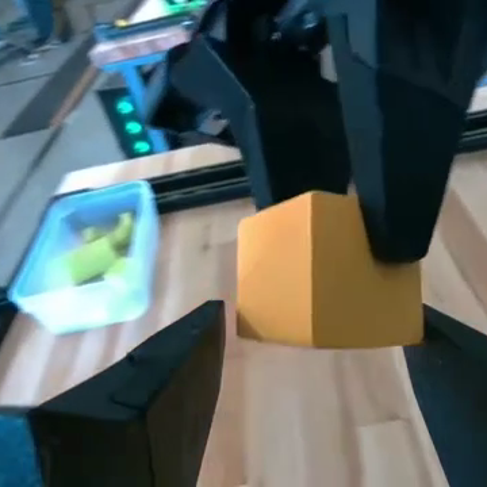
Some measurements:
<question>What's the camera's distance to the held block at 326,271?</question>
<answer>around 3.3 in</answer>
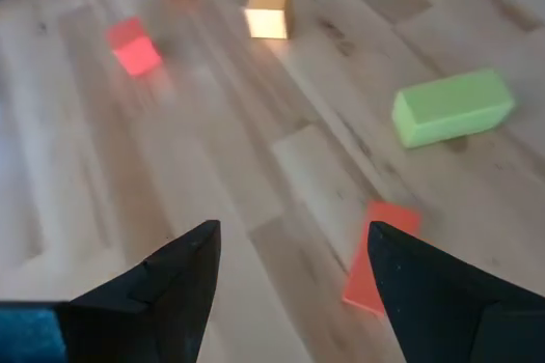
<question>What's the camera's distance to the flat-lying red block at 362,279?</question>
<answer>around 7.3 in</answer>
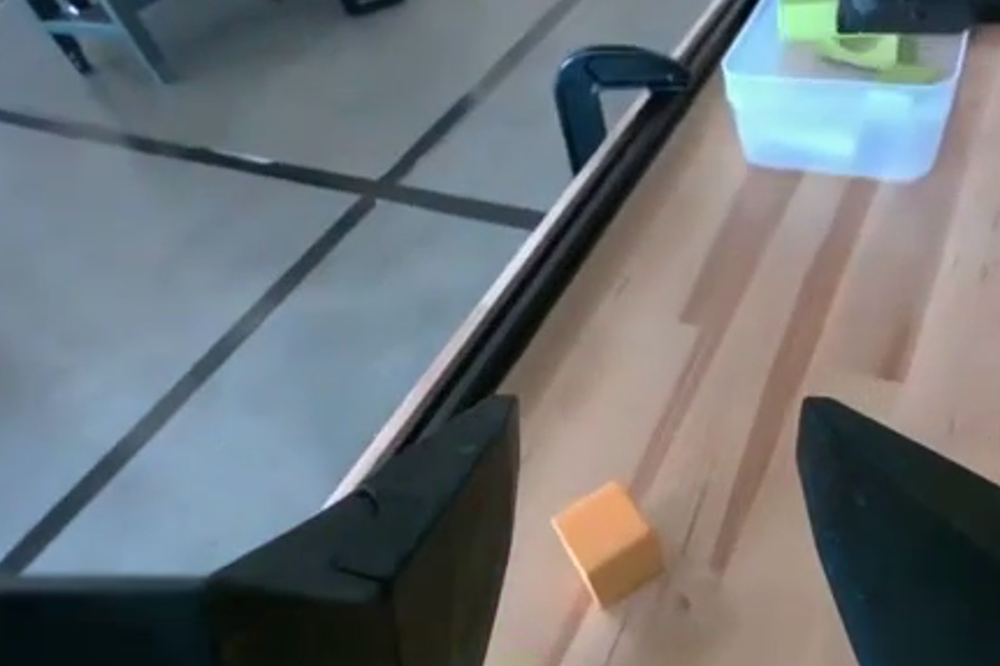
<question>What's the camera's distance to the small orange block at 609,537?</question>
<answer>around 11.1 in</answer>
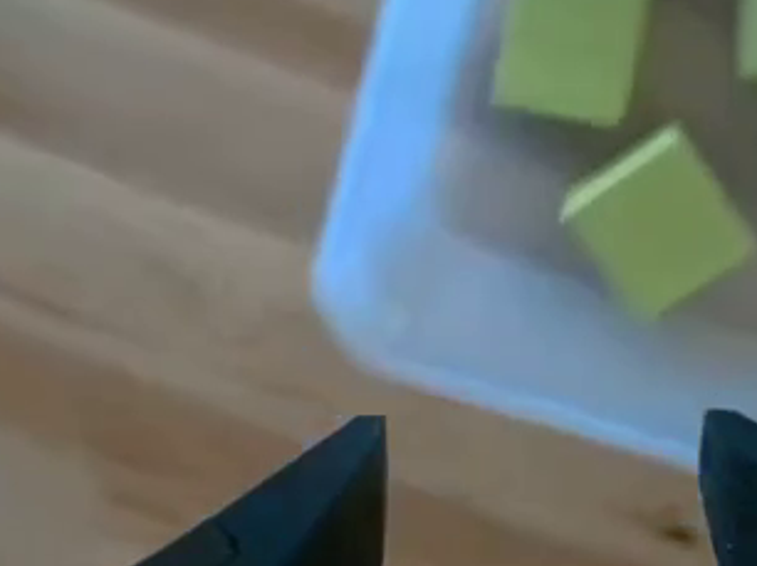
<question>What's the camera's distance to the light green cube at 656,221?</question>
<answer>around 7.0 in</answer>
